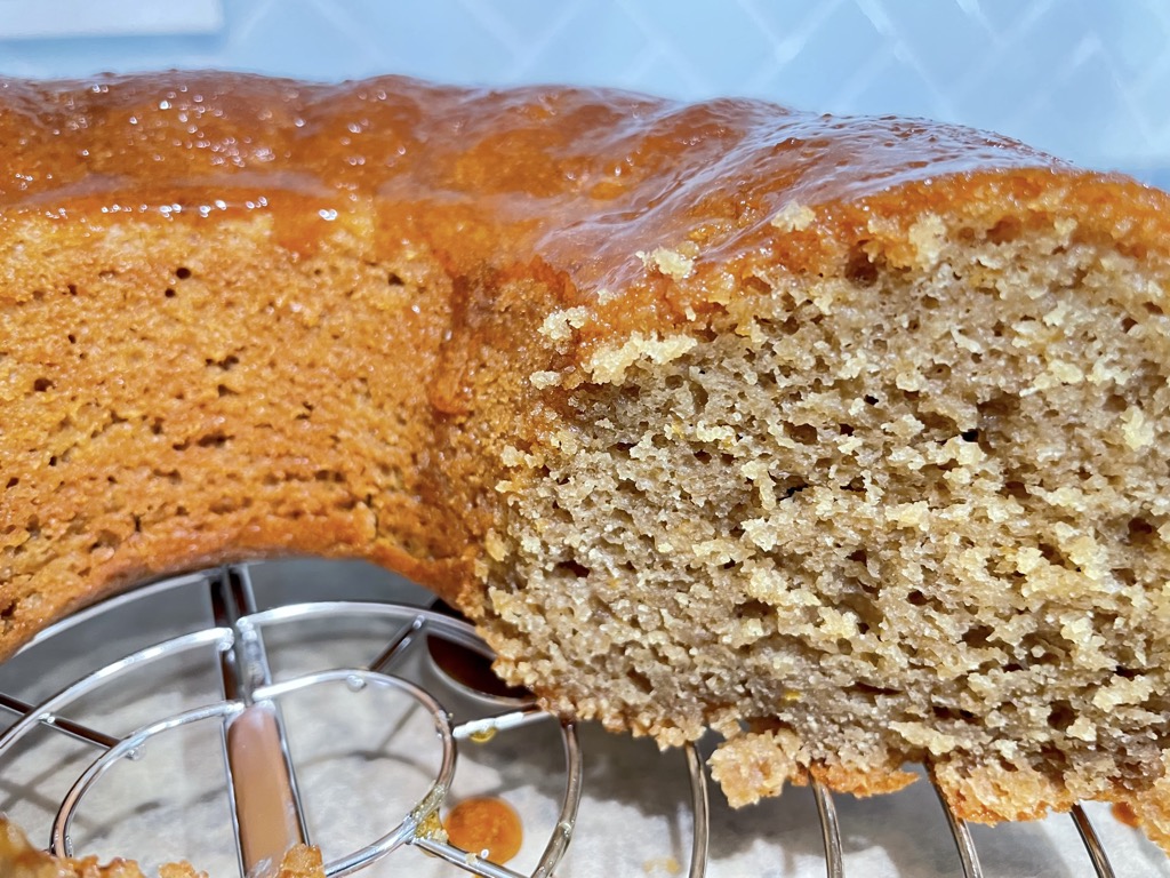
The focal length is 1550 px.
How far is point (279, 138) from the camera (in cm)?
23.0
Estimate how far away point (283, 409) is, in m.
0.232
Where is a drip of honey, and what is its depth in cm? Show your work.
Position in the image: (486, 828)
Edge pixels: (448, 814), (522, 840)
Apparent size = √((522 - 448)² + (840 - 814)²) = 78 px
Real size ≈ 1.1 cm
Distance from the camera = focal length · real size / apparent size = 1550 · 1.1 / 78 = 21.9 cm
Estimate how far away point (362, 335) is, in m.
0.227
